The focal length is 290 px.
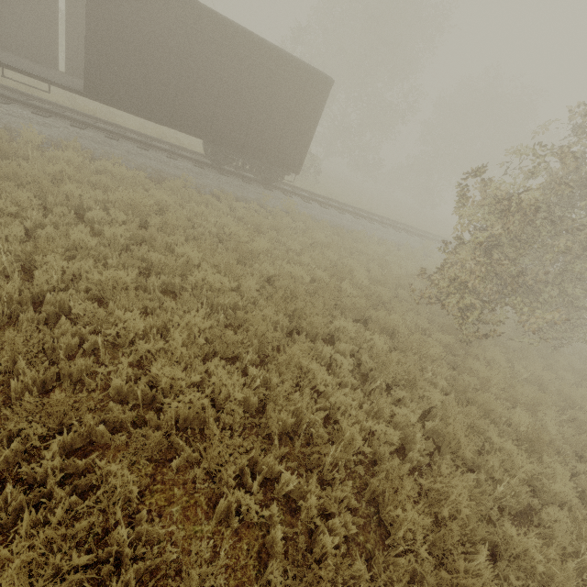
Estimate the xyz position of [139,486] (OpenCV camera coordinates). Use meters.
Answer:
(-1.52, 1.91, 2.91)

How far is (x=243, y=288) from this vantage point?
627cm

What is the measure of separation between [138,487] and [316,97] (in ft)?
42.8

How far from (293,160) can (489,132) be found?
29.3 meters

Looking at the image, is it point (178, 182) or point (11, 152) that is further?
point (178, 182)

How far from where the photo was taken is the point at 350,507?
11.9ft

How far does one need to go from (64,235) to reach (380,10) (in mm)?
28473

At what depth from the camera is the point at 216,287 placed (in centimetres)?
579

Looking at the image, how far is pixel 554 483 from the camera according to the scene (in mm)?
4781

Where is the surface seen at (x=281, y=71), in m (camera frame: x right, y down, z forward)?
(-0.45, -8.02, 10.63)

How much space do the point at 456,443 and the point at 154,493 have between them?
14.7 feet

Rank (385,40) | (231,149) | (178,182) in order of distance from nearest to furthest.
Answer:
(178,182) → (231,149) → (385,40)

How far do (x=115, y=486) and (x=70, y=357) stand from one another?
199cm

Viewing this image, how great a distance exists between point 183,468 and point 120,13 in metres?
12.2

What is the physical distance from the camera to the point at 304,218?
40.6 ft

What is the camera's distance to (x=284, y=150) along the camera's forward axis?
40.1 ft

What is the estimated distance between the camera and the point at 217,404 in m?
3.97

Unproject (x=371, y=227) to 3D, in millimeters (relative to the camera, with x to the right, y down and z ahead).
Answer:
(4188, -3593, 15859)

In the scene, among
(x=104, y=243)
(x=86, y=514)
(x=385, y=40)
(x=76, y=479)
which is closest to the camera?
(x=86, y=514)

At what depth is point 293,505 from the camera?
11.2ft

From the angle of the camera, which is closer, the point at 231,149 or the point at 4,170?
the point at 4,170

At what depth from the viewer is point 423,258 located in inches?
606

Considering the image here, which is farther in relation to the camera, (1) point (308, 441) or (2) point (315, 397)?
(2) point (315, 397)
